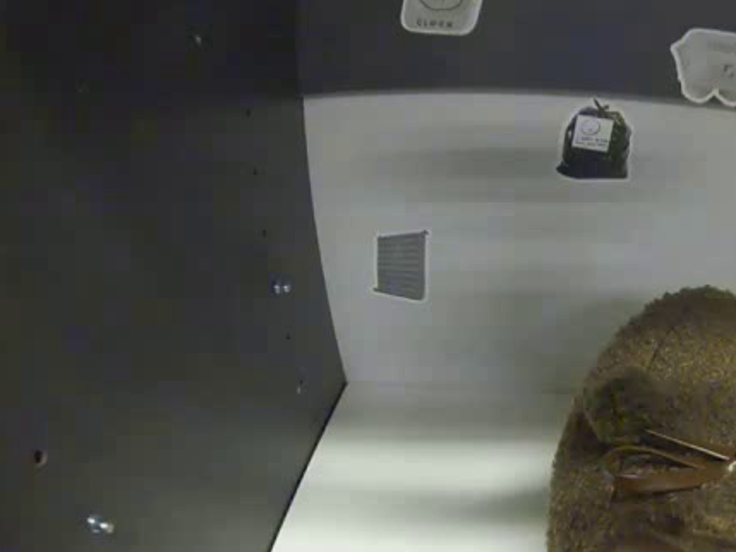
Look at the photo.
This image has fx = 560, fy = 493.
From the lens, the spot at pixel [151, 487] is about 16.8 cm away.
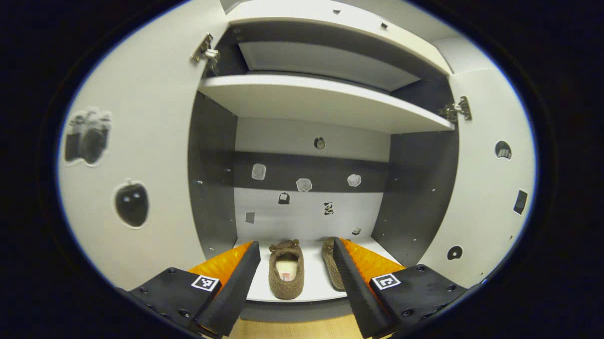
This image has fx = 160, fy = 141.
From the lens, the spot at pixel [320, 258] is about 45.5 cm away.
